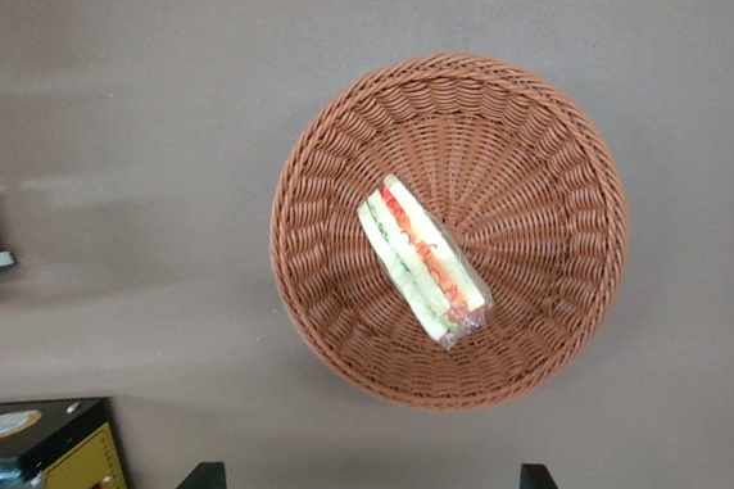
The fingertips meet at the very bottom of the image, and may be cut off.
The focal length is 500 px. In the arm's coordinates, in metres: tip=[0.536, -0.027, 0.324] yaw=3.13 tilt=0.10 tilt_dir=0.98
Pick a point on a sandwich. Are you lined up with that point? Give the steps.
Sandwich: at (424, 261)
Going straight down, the gripper lands at: (417, 283)
Error right in the picture ≈ 0.010 m
Error up in the picture ≈ 0.036 m
Picture right, in the arm's axes = (cos(yaw), sin(yaw)) = (cos(3.13), sin(3.13)) = (-1.000, 0.012)
Picture up, in the arm's axes = (-sin(yaw), cos(yaw)) = (-0.012, -1.000)
Move = error right × picture right + error up × picture up = 0.010 × (-1.000, 0.012) + 0.036 × (-0.012, -1.000) = (-0.010, -0.036) m
New position = tip + move = (0.536, -0.027) + (-0.010, -0.036) = (0.526, -0.063) m
Distance to move = √((-0.010)² + (-0.036)²) = 0.037 m
Lined up (within 0.02 m)? 0.037 ≥ 0.02, so no
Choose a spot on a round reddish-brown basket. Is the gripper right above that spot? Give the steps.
Round reddish-brown basket: at (322, 163)
Going straight down, the gripper lands at: (417, 283)
Error right in the picture ≈ -0.076 m
Error up in the picture ≈ 0.108 m
Picture right, in the arm's axes = (cos(yaw), sin(yaw)) = (cos(3.13), sin(3.13)) = (-1.000, 0.012)
Picture up, in the arm's axes = (-sin(yaw), cos(yaw)) = (-0.012, -1.000)
Move = error right × picture right + error up × picture up = -0.076 × (-1.000, 0.012) + 0.108 × (-0.012, -1.000) = (0.075, -0.109) m
New position = tip + move = (0.536, -0.027) + (0.075, -0.109) = (0.611, -0.136) m
Distance to move = √(0.075² + (-0.109)²) = 0.132 m
Lined up (within 0.02 m)? 0.132 ≥ 0.02, so no
